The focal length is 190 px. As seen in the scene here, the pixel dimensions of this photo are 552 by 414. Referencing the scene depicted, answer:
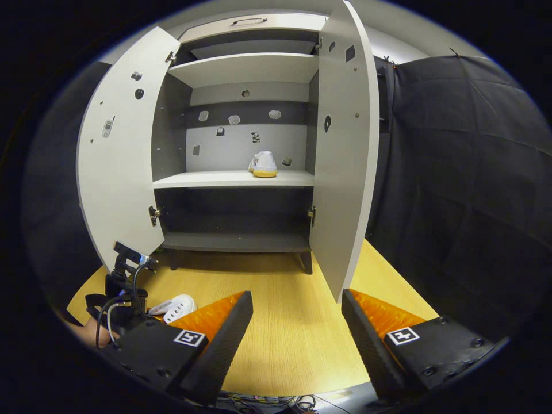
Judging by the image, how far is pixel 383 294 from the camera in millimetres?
421

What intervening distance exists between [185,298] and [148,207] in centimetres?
29.2

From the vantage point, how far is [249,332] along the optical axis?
1.077 ft

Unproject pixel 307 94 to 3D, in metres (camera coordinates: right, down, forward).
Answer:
(0.112, -0.509, 0.592)

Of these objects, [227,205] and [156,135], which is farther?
[227,205]

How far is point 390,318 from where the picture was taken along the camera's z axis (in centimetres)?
7.4

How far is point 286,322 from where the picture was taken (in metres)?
0.360

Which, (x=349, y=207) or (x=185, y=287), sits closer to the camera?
(x=349, y=207)

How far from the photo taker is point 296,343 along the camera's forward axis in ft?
0.968

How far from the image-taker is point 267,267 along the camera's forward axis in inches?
23.17

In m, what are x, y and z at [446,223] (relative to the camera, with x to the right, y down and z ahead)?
(0.764, 0.082, 0.554)

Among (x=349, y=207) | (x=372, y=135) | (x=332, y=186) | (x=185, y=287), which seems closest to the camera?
(x=372, y=135)

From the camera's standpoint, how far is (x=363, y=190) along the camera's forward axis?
20.8 cm

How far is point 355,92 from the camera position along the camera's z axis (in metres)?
0.197

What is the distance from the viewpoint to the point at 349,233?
248 mm

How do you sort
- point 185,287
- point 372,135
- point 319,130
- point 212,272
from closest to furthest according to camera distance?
point 372,135
point 319,130
point 185,287
point 212,272

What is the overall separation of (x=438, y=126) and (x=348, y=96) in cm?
78.1

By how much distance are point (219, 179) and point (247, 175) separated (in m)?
0.098

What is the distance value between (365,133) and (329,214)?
195 millimetres

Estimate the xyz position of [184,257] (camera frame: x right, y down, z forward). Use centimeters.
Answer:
(-36.0, 21.6, 62.7)

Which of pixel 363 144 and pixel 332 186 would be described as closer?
pixel 363 144

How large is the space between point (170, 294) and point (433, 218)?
1.123 meters

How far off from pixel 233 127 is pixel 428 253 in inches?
43.42
